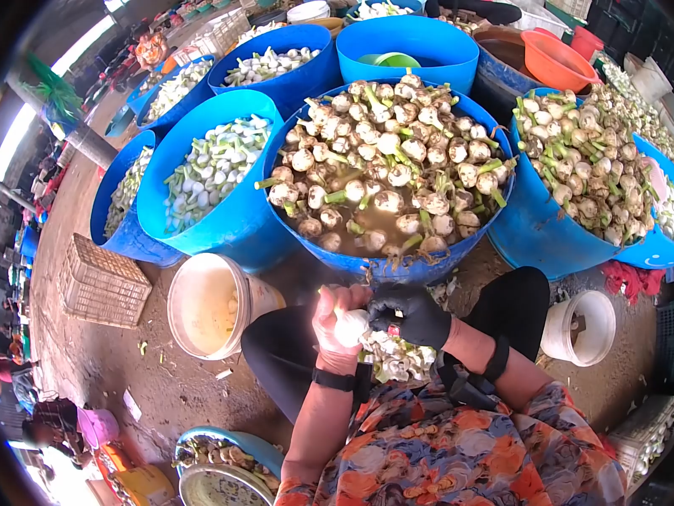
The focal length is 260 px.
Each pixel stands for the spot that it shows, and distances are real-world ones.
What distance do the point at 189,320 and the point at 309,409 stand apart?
0.575 m

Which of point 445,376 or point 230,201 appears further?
point 230,201

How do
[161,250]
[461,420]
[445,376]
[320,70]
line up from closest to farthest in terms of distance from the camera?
[461,420] → [445,376] → [320,70] → [161,250]

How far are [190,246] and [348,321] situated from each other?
0.526 meters

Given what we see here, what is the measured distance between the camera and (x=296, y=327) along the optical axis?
50.9cm

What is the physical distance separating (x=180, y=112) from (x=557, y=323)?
5.403 feet

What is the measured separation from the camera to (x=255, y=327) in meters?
0.451

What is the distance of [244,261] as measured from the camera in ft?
2.607

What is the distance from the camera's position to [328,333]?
35.0 cm

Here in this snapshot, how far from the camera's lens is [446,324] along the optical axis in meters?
0.291

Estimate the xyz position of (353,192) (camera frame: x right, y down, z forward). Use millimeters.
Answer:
(34, -130, 546)

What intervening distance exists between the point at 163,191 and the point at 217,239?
391 mm

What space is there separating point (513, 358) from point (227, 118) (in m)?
1.104

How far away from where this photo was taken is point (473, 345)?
0.918 feet

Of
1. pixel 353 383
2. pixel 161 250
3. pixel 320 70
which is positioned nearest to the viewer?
pixel 353 383

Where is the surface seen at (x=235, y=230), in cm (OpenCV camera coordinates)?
(-27.2, -6.1, 65.0)

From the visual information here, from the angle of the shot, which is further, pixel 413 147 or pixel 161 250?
pixel 161 250

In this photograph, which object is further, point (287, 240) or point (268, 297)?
point (287, 240)

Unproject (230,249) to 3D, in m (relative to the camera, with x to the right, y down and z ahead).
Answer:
(-0.306, -0.012, 0.695)

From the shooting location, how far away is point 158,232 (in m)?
0.693

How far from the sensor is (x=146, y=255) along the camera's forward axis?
88.4cm

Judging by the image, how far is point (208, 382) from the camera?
2.890ft

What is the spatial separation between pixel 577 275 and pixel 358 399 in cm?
96.5
